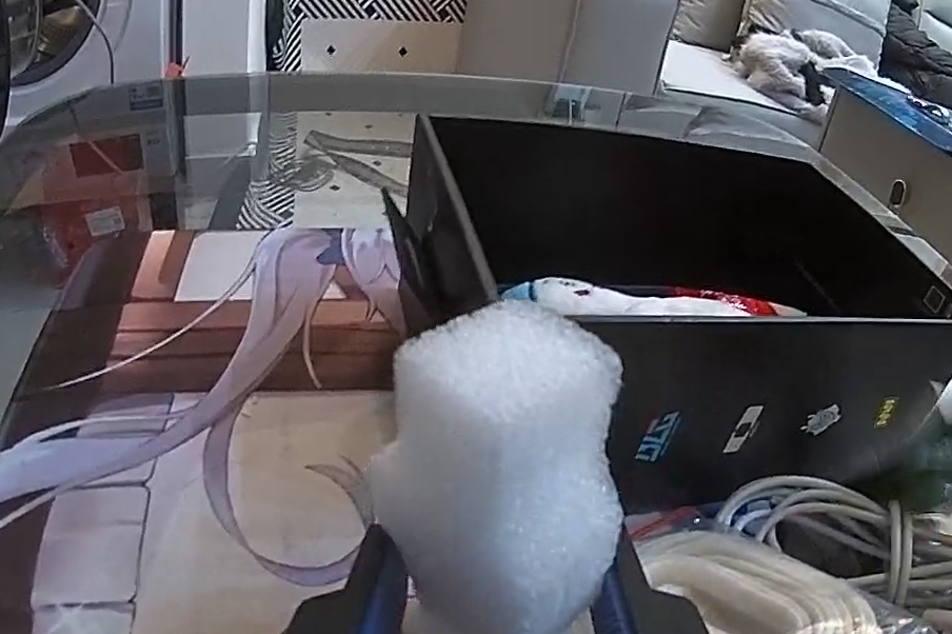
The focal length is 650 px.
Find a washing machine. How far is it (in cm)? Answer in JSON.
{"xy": [8, 28], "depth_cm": 58.3}
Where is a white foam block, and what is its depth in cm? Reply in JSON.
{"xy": [494, 494], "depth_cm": 8.6}
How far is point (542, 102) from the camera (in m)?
0.526
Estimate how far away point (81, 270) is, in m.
0.235
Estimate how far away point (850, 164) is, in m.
0.867
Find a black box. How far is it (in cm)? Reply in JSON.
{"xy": [722, 403], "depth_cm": 16.4}
